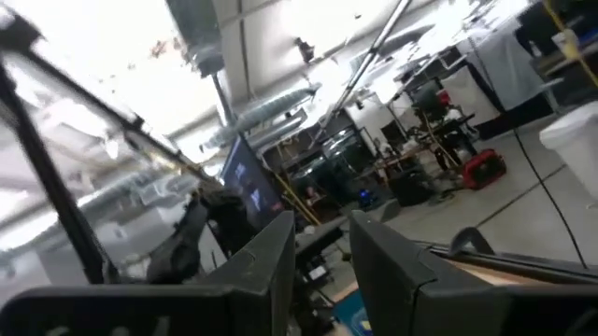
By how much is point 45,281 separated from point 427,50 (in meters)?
6.458

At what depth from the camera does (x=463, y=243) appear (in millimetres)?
696

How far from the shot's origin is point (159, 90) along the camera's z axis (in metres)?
3.299

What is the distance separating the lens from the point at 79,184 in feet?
12.775

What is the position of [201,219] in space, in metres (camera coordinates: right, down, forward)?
(-0.194, 0.101, 0.616)

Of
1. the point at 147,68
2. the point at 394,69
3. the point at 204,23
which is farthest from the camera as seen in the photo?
the point at 394,69

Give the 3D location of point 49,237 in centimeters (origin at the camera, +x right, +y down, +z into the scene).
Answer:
(-324.8, 88.2, 393.6)

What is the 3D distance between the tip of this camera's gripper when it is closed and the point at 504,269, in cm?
60.0

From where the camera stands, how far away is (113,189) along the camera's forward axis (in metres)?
4.223

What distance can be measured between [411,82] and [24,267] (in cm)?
618.1

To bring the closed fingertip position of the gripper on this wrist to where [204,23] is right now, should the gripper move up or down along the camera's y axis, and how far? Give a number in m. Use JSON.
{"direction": "up", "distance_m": 1.294}

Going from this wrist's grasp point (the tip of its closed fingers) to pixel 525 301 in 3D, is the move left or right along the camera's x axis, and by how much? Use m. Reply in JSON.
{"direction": "right", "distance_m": 0.016}

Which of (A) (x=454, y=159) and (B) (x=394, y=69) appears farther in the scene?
(B) (x=394, y=69)

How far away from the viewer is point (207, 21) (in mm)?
2610

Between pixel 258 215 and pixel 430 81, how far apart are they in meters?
5.106

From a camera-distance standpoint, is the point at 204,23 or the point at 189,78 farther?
the point at 189,78

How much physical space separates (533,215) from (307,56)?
3.154 meters

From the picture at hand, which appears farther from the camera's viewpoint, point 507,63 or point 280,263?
point 507,63

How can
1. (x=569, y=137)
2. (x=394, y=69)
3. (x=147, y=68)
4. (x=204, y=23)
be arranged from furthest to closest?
(x=394, y=69), (x=147, y=68), (x=204, y=23), (x=569, y=137)

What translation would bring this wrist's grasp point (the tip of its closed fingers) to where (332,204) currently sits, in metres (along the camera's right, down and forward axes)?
(0.602, 0.580, 5.144)

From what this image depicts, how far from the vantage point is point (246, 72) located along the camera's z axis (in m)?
3.868

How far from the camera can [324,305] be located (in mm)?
770

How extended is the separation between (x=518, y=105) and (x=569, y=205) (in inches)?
144.59

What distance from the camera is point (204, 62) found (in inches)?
118.55

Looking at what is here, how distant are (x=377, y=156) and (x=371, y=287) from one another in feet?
17.576

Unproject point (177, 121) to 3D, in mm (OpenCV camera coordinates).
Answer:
(-1569, -642, 3998)

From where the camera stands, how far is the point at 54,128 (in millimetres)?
3010
